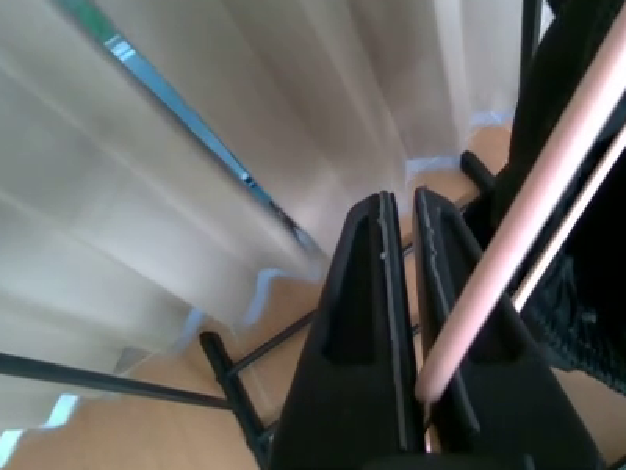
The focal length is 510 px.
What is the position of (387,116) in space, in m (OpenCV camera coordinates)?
(0.160, -0.251, 1.070)

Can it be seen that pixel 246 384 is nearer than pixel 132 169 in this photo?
No

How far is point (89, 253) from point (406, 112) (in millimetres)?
673

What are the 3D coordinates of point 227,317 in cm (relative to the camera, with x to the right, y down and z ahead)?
(-19.4, 19.2, 121.5)

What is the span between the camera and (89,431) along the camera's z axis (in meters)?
1.33

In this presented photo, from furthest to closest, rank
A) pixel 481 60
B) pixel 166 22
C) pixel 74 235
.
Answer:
1. pixel 481 60
2. pixel 74 235
3. pixel 166 22

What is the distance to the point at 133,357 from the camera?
4.245 feet

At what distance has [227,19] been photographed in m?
0.72

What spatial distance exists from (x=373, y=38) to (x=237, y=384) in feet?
2.69

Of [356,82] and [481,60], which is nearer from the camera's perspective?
[356,82]

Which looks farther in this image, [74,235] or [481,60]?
[481,60]

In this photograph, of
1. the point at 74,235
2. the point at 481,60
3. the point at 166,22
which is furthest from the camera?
the point at 481,60

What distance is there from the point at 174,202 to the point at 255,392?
1.682 feet

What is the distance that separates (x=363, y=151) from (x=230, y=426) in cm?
70.1

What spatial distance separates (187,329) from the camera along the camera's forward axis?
1289mm

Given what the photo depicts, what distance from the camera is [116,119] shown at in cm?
72.3

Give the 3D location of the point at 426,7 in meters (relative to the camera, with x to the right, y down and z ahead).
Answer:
(0.183, -0.365, 0.798)

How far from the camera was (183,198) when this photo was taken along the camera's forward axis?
93.9cm

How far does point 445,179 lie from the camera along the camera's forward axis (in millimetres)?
1253

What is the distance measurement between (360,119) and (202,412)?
79.0 cm

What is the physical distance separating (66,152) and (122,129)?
8.1 cm

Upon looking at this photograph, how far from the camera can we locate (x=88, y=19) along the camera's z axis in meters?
0.58

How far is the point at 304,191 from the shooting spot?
1030 millimetres
